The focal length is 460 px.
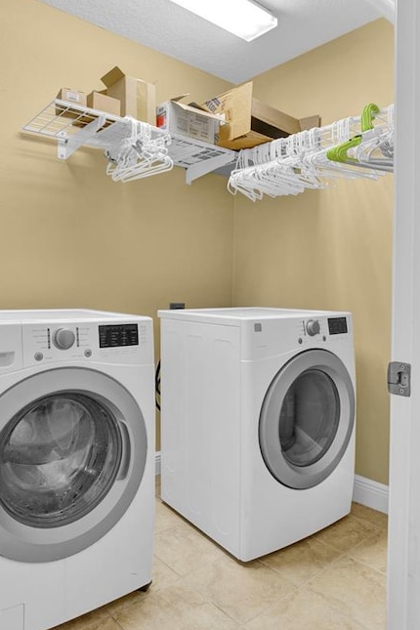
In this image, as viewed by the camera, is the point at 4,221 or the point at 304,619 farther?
the point at 4,221

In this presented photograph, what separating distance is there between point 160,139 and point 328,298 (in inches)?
47.5

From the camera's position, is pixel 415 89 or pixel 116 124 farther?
pixel 116 124

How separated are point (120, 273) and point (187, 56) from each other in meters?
1.34

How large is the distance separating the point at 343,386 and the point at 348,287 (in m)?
0.58

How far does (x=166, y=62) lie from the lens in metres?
2.56

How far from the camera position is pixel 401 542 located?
77 centimetres

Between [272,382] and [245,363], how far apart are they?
0.48 ft

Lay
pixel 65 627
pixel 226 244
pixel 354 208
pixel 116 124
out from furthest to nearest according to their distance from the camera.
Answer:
1. pixel 226 244
2. pixel 354 208
3. pixel 116 124
4. pixel 65 627

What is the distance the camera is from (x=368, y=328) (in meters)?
2.33

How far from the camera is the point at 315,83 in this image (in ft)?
8.23

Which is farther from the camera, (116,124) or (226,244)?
(226,244)

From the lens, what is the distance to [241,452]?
70.7 inches

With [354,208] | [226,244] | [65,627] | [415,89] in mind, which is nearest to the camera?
[415,89]

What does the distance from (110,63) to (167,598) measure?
2449 mm

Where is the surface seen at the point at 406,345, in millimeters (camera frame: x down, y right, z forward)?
(46, 312, 751)

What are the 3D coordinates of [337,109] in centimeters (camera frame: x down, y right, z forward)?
(-109, 67, 240)

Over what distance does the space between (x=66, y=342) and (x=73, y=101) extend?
108cm

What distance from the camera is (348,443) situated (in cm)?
210

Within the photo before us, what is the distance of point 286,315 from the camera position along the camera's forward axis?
202cm

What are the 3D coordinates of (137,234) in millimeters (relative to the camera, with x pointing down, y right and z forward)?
(-446, -406, 2479)

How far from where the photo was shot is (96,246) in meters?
2.32

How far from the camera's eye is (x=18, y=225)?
206 cm
